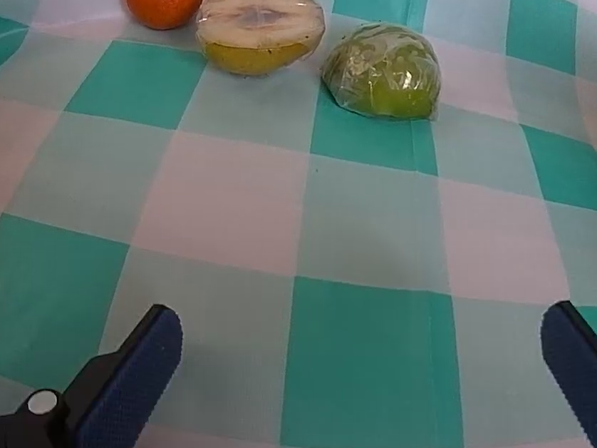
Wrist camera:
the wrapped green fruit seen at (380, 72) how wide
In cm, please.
About 5.6 cm.
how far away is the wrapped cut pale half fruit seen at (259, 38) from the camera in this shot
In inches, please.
About 7.0 in.
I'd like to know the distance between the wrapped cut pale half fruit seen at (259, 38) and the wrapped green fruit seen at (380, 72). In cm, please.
About 5.6 cm.
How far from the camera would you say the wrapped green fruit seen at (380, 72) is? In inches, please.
About 7.6 in.
